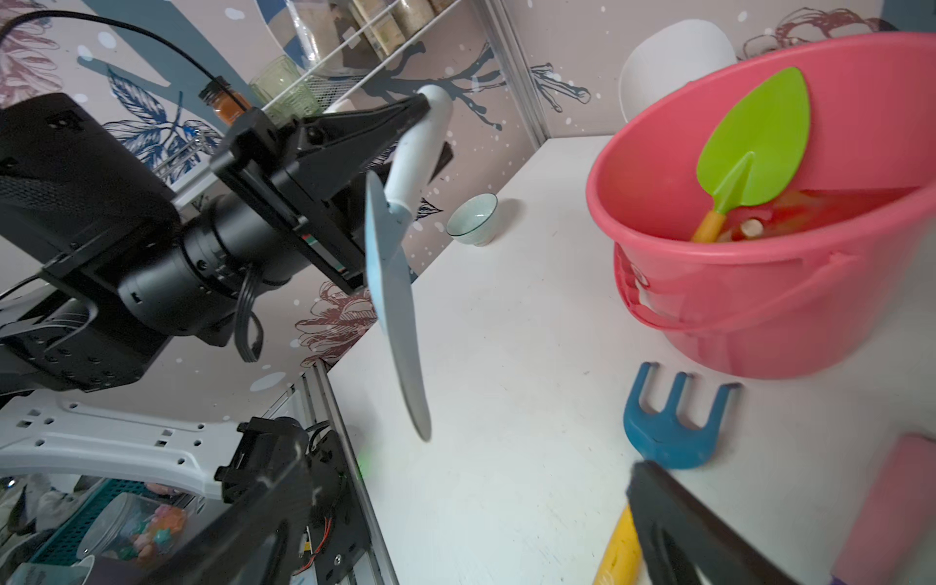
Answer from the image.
| offset from gripper axis to the pink bucket @ (768, 307) | 16.0 centimeters to the right, 0.0 centimeters up |
| the green spade @ (755, 147) L/R of the gripper | Right |
| the pink handle @ (833, 271) lateral displacement from the jaws | 17.0 centimeters to the right |
| Image vertical correction to aim the fingers at the green spade @ (755, 147) | Up |
| the pink handle @ (833, 271) distance along gripper axis | 8.0 centimeters |
| vertical gripper jog to the pink handle @ (833, 271) in wrist frame | 2.6 centimeters up |
